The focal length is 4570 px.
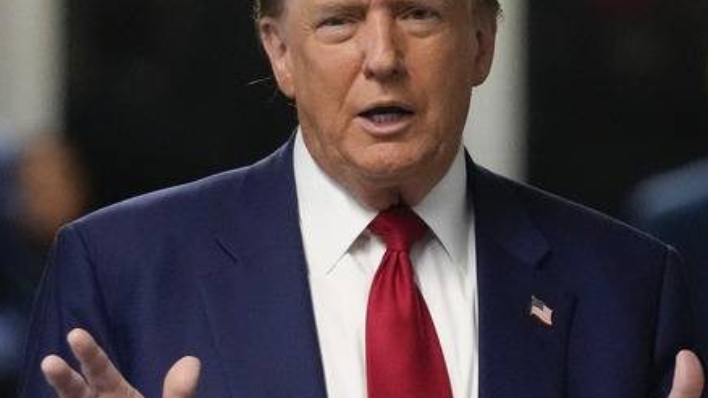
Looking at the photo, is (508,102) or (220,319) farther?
(508,102)

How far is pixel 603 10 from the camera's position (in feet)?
44.5

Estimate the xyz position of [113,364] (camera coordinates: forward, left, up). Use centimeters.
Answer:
(567, 30, -21)

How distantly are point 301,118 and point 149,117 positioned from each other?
7.56m

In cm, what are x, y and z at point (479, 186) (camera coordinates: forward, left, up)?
(623, -17, 2)

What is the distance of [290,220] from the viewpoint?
19.8ft

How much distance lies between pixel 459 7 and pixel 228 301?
1.59ft

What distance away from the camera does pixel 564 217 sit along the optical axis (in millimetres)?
6281

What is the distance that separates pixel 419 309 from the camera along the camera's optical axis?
590cm

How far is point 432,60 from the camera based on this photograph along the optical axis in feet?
19.2

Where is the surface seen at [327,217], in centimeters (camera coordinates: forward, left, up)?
(607, 4, -2)

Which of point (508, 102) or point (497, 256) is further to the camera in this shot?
point (508, 102)

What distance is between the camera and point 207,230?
607 centimetres

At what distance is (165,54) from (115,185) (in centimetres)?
43

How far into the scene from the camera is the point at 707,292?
1110 cm

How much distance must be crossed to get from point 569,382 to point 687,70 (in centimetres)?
753

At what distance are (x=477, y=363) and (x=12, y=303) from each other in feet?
17.5

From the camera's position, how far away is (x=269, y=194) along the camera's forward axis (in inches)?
240

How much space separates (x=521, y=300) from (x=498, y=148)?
7505mm

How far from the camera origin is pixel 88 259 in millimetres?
5930

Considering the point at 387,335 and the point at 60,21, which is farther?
the point at 60,21
